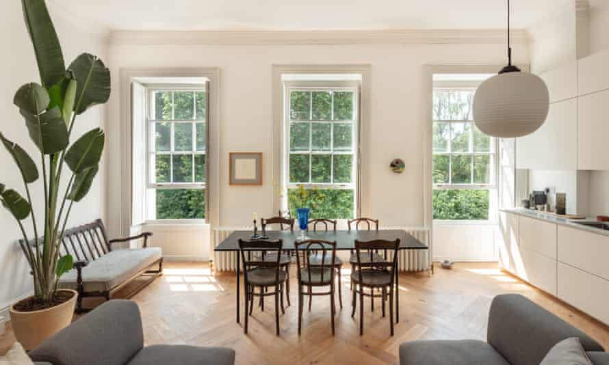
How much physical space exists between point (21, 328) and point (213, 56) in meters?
3.88

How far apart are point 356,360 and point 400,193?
2.74 m

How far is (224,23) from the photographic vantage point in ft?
14.1

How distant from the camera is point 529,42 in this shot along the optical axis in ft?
14.8

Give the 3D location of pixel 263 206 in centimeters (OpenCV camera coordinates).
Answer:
(-63, 37, 467)

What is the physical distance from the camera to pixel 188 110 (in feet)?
16.6

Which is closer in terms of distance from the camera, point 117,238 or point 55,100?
point 55,100

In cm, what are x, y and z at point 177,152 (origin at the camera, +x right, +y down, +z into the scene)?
(-212, -51, 507)

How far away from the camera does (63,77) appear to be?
2455mm

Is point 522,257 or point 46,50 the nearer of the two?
point 46,50

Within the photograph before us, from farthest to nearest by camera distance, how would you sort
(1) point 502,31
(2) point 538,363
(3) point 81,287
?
(1) point 502,31, (3) point 81,287, (2) point 538,363

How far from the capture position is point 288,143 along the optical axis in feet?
16.2

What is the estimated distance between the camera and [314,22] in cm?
424

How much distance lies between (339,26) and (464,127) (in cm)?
268

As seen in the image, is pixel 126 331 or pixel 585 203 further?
pixel 585 203

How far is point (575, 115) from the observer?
355 cm

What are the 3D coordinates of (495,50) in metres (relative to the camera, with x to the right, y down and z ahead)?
(2.85, -1.98, 4.52)

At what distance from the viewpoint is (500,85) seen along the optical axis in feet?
6.04

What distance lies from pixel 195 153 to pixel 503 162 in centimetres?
496

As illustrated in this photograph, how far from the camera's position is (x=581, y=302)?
3.17 meters

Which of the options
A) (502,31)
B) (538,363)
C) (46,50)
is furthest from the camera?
(502,31)

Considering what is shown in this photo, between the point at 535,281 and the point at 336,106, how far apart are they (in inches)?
143

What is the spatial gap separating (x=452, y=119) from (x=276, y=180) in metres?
3.17
